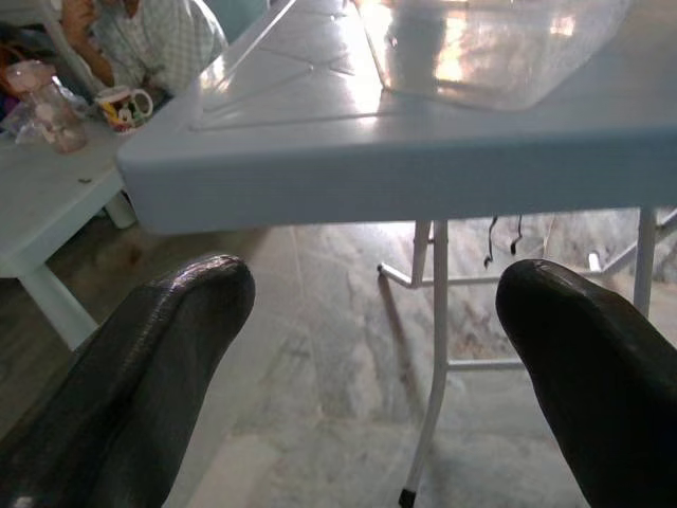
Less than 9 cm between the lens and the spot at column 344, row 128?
No

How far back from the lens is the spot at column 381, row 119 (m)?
Estimated at 0.213 m.

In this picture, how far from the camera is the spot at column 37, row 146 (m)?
Somewhere near 1.051 m.

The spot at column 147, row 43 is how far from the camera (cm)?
Looks like 111.3 cm.

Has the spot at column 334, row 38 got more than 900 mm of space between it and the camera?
No

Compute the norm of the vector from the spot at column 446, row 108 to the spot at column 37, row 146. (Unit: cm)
approx 117.1 cm

